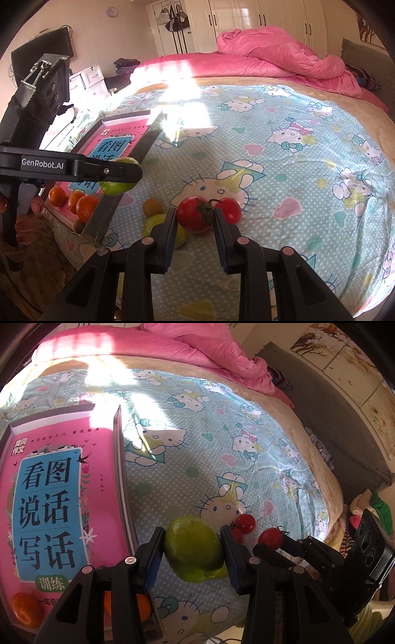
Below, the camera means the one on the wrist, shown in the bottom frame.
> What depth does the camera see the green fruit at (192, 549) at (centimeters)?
9.7 cm
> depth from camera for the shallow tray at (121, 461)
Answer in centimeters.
15.7 cm
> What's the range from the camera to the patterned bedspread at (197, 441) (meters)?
0.267 m
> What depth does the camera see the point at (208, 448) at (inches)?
10.7 in
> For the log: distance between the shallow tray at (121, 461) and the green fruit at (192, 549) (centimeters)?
12.5 cm
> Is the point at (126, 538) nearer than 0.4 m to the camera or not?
Yes
